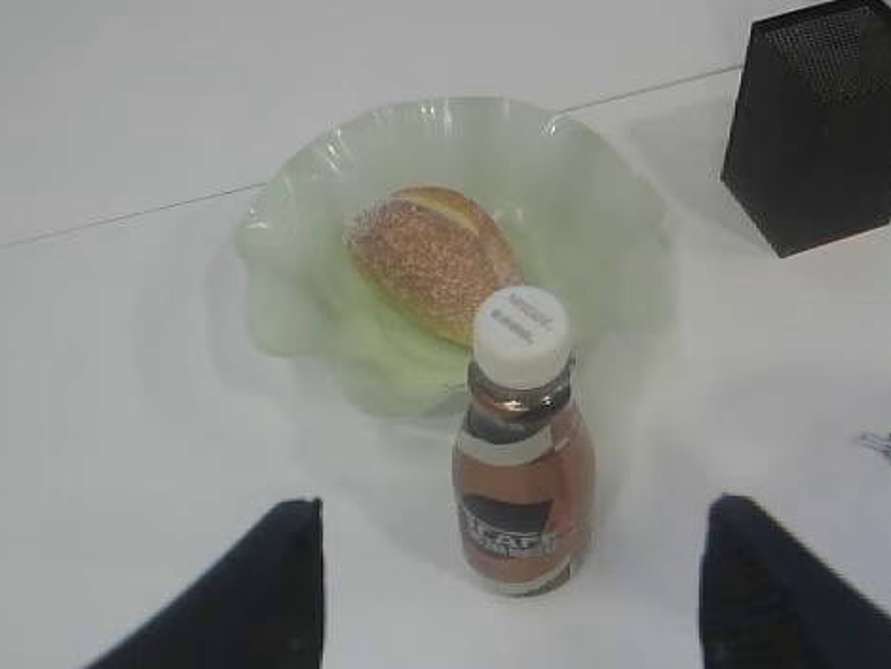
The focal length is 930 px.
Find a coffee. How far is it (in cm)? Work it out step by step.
Pixel: (523, 464)
Opposite edges: (454, 440), (591, 440)
Size in pixels = 591 - 454 = 137 px
True size ≈ 5.1 cm
Depth = focal length × true size / size in pixels = 930 × 5.1 / 137 = 34.6 cm
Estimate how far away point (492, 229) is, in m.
0.475
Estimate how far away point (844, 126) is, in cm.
45.4
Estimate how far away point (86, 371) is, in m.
0.496
